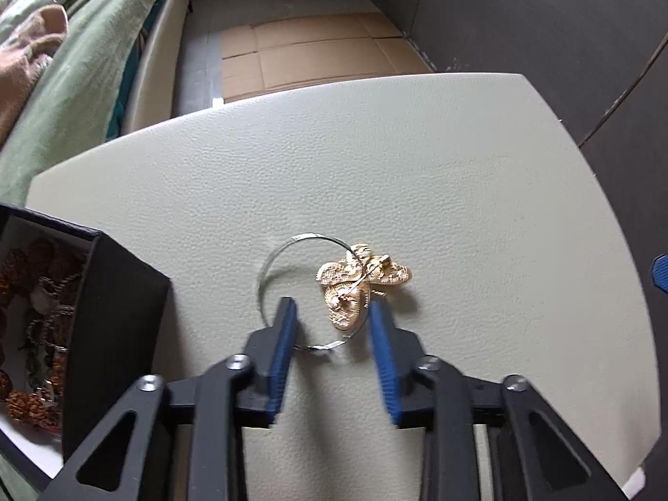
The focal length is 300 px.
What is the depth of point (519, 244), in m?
0.14
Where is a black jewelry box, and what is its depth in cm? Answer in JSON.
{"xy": [121, 295], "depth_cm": 8.8}
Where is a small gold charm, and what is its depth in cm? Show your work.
Location: (346, 282)
Edges: (327, 304), (387, 254)
Apparent size = sqrt((387 - 327)^2 + (304 - 254)^2) = 78 px
Actual size ≈ 3.4 cm
Distance from the camera = focal length * actual size / apparent size = 300 * 3.4 / 78 = 13.1 cm
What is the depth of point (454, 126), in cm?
17.2
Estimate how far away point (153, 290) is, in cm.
11.1
